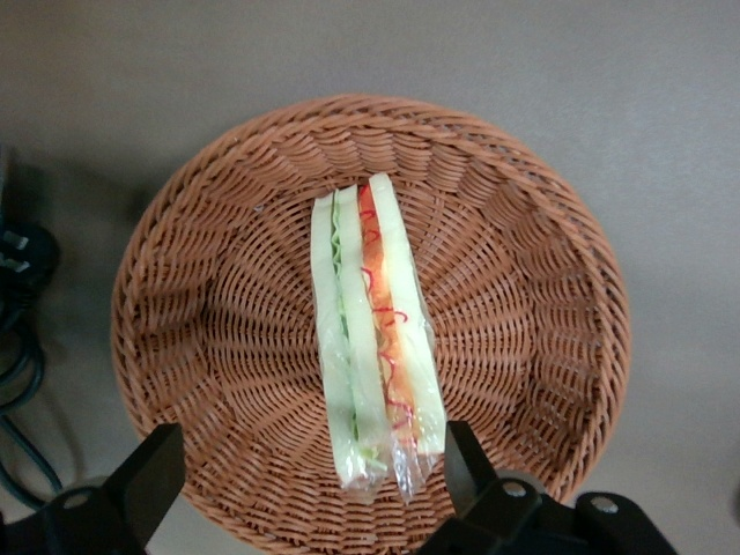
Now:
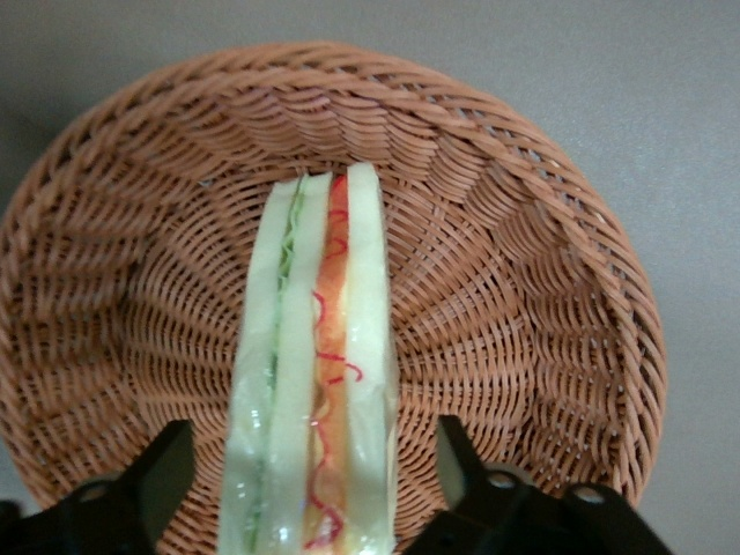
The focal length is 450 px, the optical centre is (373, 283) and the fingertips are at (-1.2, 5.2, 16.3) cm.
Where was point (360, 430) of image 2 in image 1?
[413, 351]
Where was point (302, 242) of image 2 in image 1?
[345, 236]
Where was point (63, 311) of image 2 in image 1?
[164, 323]
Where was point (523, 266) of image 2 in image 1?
[509, 232]
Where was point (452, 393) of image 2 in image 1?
[472, 340]
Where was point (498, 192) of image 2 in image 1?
[481, 179]
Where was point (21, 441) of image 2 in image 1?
[149, 427]
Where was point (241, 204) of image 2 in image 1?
[288, 219]
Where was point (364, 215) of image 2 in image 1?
[388, 210]
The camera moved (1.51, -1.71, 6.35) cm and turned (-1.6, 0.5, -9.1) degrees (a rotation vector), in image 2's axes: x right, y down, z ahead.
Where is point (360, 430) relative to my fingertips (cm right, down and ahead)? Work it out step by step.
Match in image 1: (413, 351)
Lens distortion: small
With the camera's turn undone = (413, 351) rotated by (1.6, -0.5, 9.1) degrees = (399, 343)
Shift in y = 343 - 430 = -87 px
Pixels from centre = 343 - 283 = 60 px
Depth = (focal length · move down - pixels from centre · move ahead) / shift = (450 · (-1.71) - 60 · 6.35) / (-87) = (-769.5 - 381) / (-87) = -1150.5 / (-87) = 13.2 cm
Right of the camera = (x - centre x) · depth / focal length = (360 - 373) · 13.2 / 450 = -0.4 cm
Down from the camera = (y - centre y) · depth / focal length = (430 - 283) · 13.2 / 450 = 4.3 cm
Offset = (right, down, depth) - fingertips = (-0.4, 4.3, 13.2) - (-1.2, 5.2, 16.3) = (0.8, -0.9, -3.1) cm
Between the fingers? maybe
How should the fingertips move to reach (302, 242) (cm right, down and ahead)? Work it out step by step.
Match in image 1: (345, 236)
Lens distortion: small
With the camera's turn undone = (345, 236) rotated by (1.6, -0.5, 9.1) degrees = (350, 219)
Shift in x = 350 - 302 = 48 px
Pixels from centre = 350 - 373 = -23 px
Depth = (focal length · move right - pixels from centre · move ahead) / shift = (450 · 1.51 - (-23) · 6.35) / 48 = (679.5 - (-146.05)) / 48 = 825.55 / 48 = 17.2 cm
Right of the camera = (x - centre x) · depth / focal length = (302 - 373) · 17.2 / 450 = -2.7 cm
Down from the camera = (y - centre y) · depth / focal length = (242 - 283) · 17.2 / 450 = -1.6 cm
Offset = (right, down, depth) - fingertips = (-2.7, -1.6, 17.2) - (-1.2, 5.2, 16.3) = (-1.5, -6.8, 0.9) cm
Between the fingers? no
